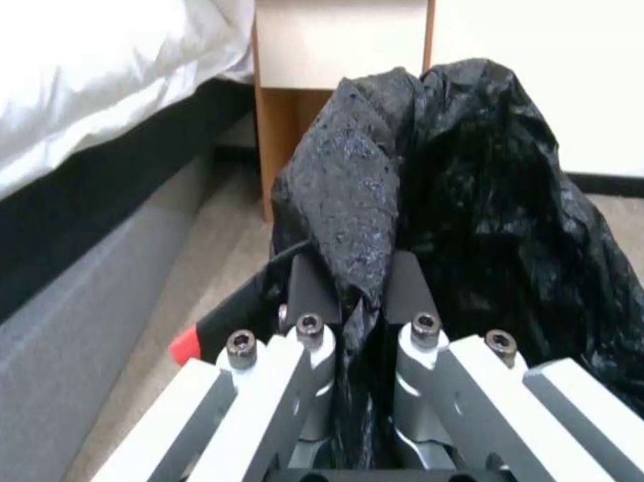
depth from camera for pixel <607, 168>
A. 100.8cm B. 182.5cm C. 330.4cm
A.
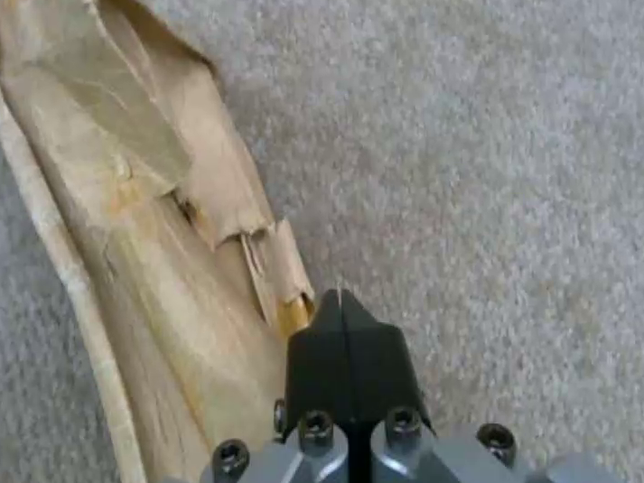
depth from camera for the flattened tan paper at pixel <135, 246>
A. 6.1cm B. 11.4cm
B.
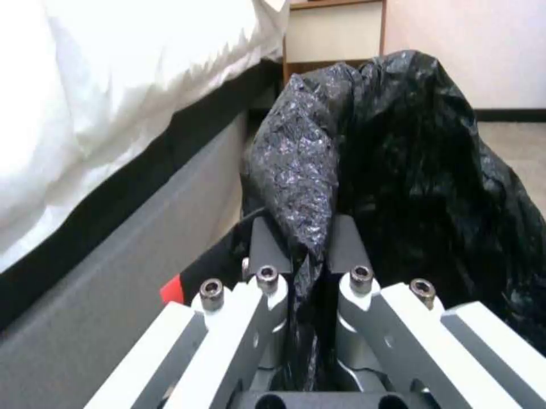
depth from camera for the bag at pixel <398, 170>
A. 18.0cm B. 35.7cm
A.
